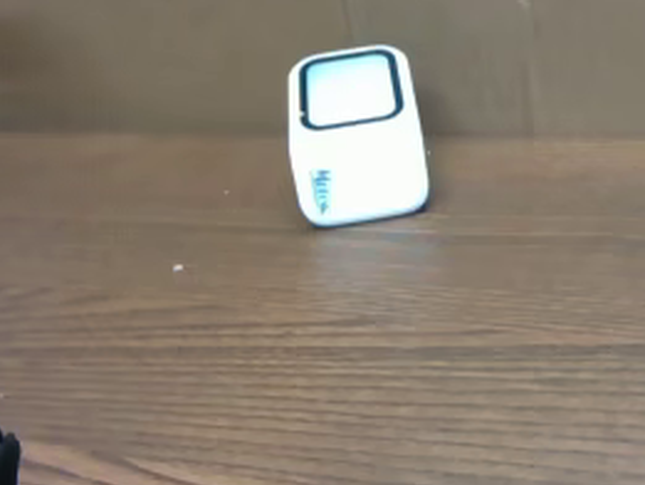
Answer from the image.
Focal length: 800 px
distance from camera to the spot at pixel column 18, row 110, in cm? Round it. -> The spot at pixel column 18, row 110 sits about 89 centimeters away.
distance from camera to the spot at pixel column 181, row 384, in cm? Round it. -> The spot at pixel column 181, row 384 sits about 44 centimeters away.
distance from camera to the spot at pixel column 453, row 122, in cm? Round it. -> The spot at pixel column 453, row 122 sits about 66 centimeters away.
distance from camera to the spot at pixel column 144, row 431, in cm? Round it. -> The spot at pixel column 144, row 431 sits about 41 centimeters away.
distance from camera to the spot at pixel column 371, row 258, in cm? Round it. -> The spot at pixel column 371, row 258 sits about 51 centimeters away.
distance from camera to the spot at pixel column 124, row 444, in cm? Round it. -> The spot at pixel column 124, row 444 sits about 41 centimeters away.
